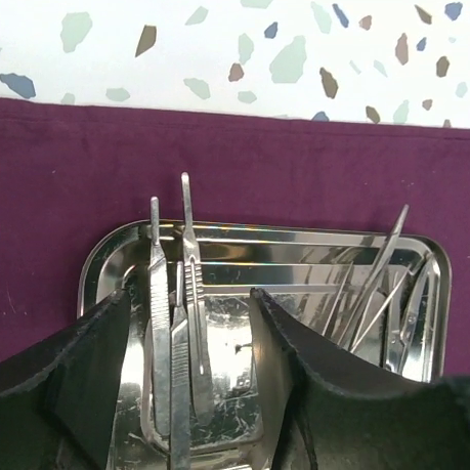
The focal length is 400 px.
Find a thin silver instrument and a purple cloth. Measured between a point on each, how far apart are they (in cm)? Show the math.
Thin silver instrument: pixel (200, 359), depth ≈ 21.8 cm
Purple cloth: pixel (2, 190), depth ≈ 17.8 cm
Gap across the image ≈ 12.5 cm
Depth gap = 21.8 - 17.8 = 4.0 cm
Distance = √(gap across the image² + depth gap²) = √(12.5² + 4.0²) = 13.1 cm
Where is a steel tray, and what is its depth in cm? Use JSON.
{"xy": [298, 264], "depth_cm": 23.9}
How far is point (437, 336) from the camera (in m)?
0.283
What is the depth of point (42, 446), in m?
0.066
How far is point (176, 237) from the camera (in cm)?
20.8
